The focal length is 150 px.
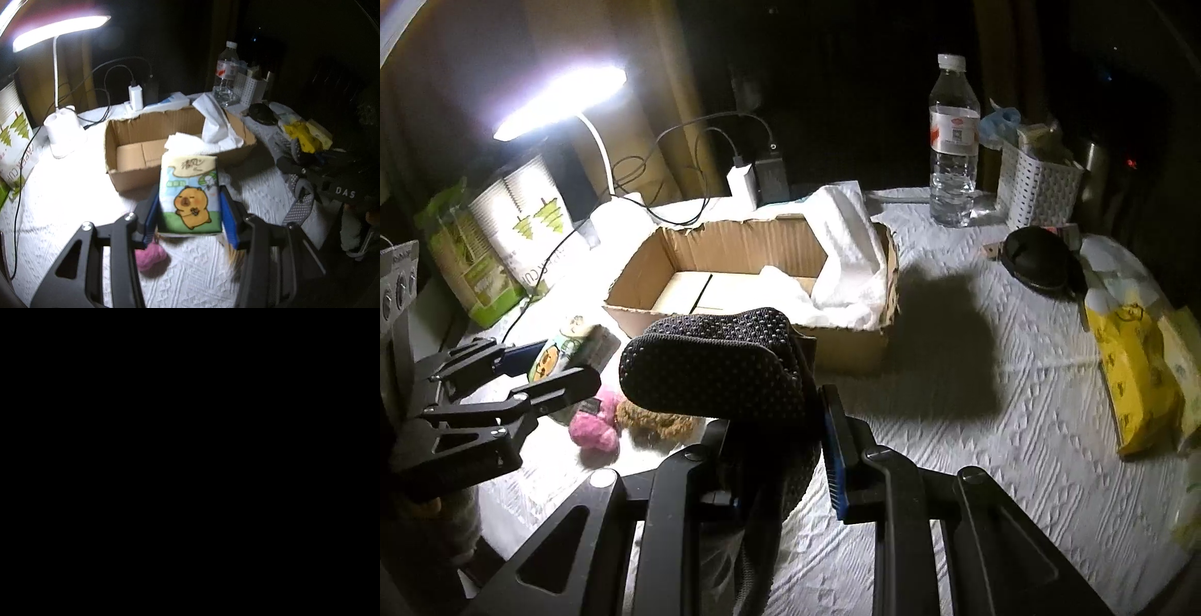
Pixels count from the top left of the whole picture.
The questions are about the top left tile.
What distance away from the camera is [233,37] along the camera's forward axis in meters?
0.770

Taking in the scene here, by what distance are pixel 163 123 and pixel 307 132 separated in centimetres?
43.4

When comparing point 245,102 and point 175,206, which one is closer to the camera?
point 175,206

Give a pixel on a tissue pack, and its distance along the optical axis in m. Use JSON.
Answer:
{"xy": [190, 192], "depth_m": 0.103}

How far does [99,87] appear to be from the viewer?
18.04 inches

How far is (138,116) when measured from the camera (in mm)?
270

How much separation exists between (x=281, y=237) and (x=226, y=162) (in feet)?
0.685

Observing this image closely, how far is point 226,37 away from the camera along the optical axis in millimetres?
749

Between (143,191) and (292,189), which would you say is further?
(143,191)

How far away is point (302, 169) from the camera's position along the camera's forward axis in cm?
12.5

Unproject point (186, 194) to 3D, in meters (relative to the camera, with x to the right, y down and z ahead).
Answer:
(-0.002, 0.029, 0.102)

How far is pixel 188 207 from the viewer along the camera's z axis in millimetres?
97

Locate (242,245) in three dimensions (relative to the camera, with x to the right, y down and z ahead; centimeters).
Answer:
(2.9, 5.0, 6.6)

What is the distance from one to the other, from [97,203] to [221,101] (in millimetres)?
454

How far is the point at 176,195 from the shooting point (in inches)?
3.97

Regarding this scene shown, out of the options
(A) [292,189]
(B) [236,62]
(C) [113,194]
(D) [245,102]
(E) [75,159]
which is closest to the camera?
(A) [292,189]

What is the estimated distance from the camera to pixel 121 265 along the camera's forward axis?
43 mm

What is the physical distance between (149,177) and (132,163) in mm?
75
